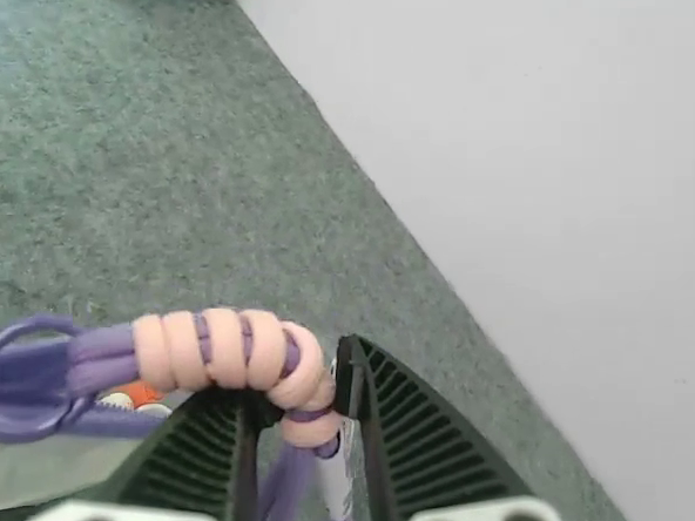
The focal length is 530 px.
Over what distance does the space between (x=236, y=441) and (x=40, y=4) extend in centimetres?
46.5

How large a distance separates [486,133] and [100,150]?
0.957 ft

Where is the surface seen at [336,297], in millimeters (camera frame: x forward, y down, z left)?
(441, 31, 9)

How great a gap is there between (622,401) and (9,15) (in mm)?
585

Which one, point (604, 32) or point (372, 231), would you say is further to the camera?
point (372, 231)

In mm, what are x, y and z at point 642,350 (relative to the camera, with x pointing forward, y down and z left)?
(422, 73, -238)

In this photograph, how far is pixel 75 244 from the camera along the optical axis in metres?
0.355

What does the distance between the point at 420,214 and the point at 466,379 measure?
15.5cm

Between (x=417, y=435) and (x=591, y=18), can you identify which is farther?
(x=591, y=18)

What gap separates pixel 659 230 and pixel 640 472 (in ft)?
0.791

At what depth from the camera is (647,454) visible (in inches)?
18.23

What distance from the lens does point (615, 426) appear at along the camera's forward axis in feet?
1.541

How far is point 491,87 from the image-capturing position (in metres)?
0.396

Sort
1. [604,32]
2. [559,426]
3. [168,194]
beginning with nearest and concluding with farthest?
[604,32] → [168,194] → [559,426]

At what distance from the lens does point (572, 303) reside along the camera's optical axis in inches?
17.32

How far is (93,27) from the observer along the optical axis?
0.441 m

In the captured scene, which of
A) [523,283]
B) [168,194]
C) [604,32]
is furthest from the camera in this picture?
[523,283]

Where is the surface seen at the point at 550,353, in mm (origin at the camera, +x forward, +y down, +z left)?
(476, 85, -183)

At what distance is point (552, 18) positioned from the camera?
0.350 meters

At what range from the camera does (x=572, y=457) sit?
0.493m

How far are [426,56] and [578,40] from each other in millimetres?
115

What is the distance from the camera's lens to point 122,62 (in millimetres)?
440

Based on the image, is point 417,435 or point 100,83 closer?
point 417,435
